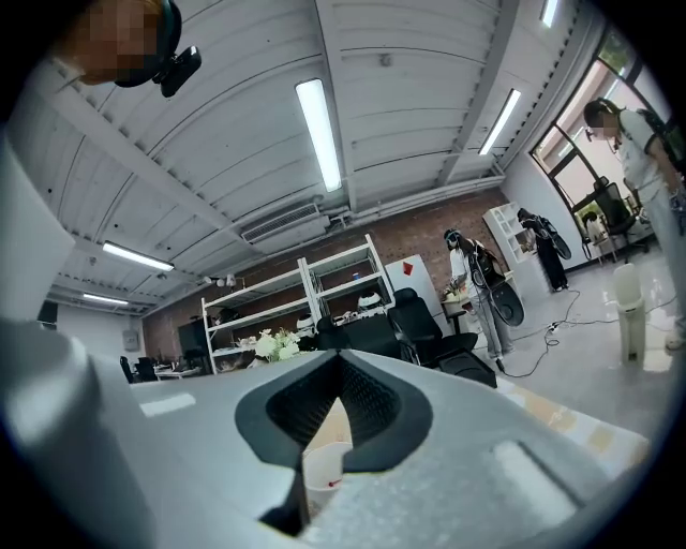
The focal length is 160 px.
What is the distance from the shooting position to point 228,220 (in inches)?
82.18

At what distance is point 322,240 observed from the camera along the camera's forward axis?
2.909 m

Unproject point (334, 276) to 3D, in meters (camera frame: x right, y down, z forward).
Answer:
(-0.083, 0.074, 2.699)

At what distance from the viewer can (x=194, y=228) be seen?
76.38 inches

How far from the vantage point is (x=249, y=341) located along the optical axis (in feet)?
6.970

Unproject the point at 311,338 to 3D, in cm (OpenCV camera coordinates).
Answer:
(-35.4, 83.0, 191.7)

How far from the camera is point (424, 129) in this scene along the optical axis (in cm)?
157.1

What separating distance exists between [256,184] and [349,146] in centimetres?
121.6

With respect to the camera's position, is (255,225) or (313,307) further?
(255,225)

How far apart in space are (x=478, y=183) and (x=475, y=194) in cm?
35.5

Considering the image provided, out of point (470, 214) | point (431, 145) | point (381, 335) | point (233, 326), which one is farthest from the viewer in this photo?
point (470, 214)

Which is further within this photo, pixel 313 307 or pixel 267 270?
pixel 267 270

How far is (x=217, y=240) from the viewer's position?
239.5 centimetres

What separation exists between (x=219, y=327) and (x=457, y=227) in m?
4.452

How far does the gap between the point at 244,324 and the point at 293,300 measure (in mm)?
900

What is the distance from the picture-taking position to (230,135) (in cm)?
108.9

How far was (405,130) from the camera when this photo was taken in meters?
1.568
